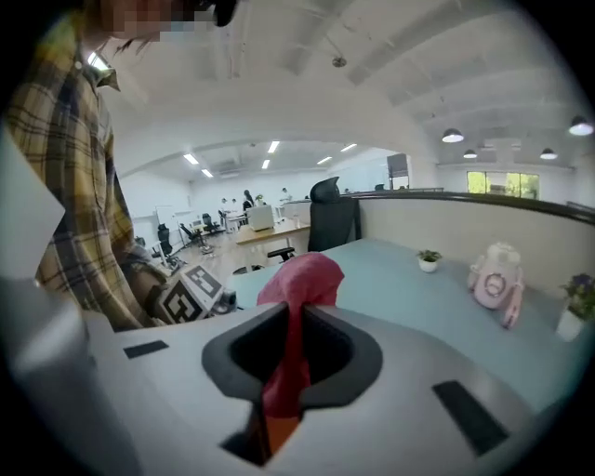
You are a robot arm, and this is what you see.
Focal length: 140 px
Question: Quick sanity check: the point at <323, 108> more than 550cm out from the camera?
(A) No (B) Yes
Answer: A

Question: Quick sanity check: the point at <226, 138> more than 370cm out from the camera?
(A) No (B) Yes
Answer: A

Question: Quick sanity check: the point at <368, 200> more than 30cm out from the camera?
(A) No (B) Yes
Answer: B

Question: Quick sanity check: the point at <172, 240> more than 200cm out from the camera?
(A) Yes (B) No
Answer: A

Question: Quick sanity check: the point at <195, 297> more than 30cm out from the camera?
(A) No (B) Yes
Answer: A

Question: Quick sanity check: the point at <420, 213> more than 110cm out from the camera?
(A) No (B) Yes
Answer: A

